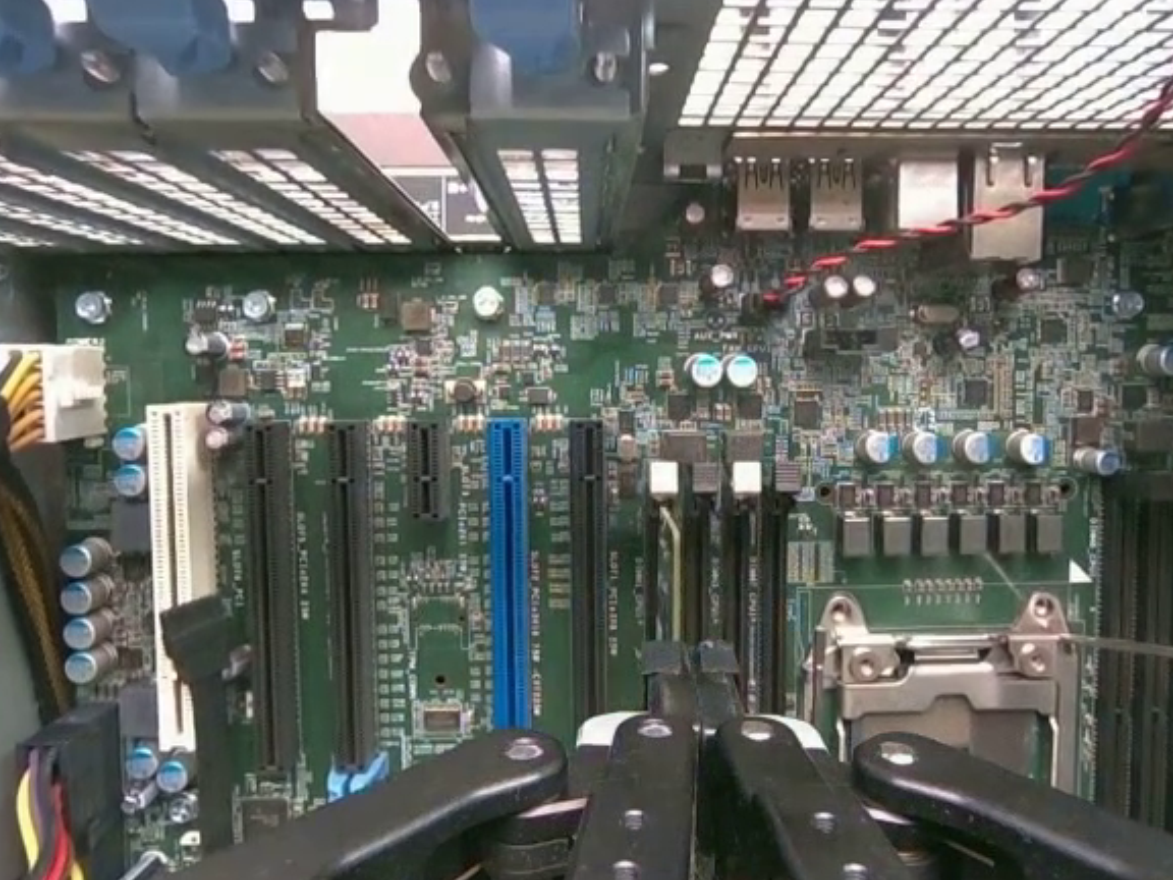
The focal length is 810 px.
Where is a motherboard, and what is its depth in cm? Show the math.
Position in the image: (455, 479)
Edge pixels: (72, 564), (1103, 517)
Span in the image = √((1103 − 72)² + (564 − 517)²) = 1032 px
True span ≈ 27.1 cm
Distance from the camera = focal length × true span ÷ span in the image = 810 × 27.1 ÷ 1032 = 21.3 cm
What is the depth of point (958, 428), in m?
0.215
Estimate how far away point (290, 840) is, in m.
0.080
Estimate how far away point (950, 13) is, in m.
0.117
